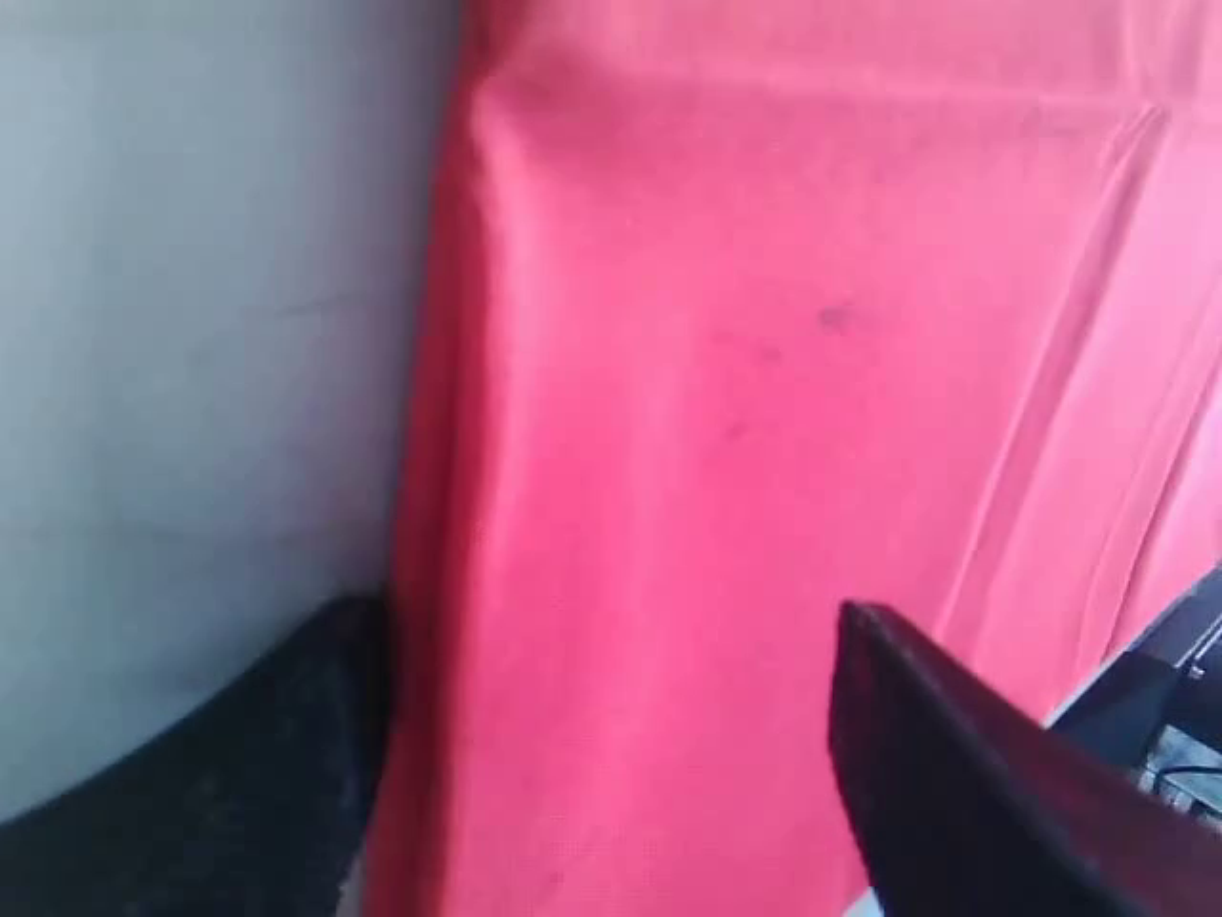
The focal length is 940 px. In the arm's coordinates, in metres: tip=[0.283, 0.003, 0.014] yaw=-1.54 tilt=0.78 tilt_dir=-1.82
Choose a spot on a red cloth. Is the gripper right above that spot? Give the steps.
Red cloth: pixel (825, 304)
Going straight down, the gripper lands at: (515, 583)
Error right in the picture ≈ 0.077 m
Error up in the picture ≈ 0.018 m
Picture right, in the arm's axes = (cos(yaw), sin(yaw)) = (cos(-1.54), sin(-1.54)) = (0.031, -1.000)
Picture up, in the arm's axes = (-sin(yaw), cos(yaw)) = (1.000, 0.031)
Move = error right × picture right + error up × picture up = 0.077 × (0.031, -1.000) + 0.018 × (1.000, 0.031) = (0.020, -0.076) m
New position = tip + move = (0.283, 0.003) + (0.020, -0.076) = (0.303, -0.073) m
Length of the move = √(0.020² + (-0.076)²) = 0.079 m
Lined up (within 0.02 m)? 0.079 ≥ 0.02, so no
